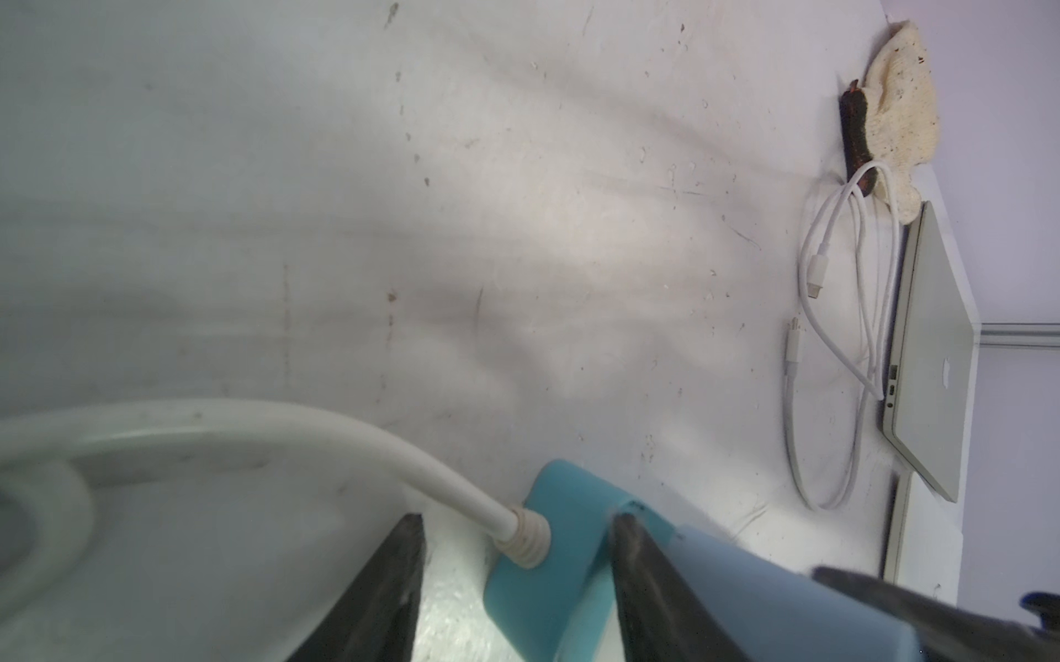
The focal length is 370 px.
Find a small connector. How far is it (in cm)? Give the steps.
Position in the image: (819, 263)
Endpoints: (811, 297), (820, 253)
Span in the image = √((820 - 811)² + (297 - 253)²) = 45 px
Real span ≈ 2.6 cm
Distance from the camera = focal length × real span / span in the image = 370 × 2.6 / 45 = 21.4 cm
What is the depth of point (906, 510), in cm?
33.0
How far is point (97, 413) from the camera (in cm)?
6.8
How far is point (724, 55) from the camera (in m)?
0.179
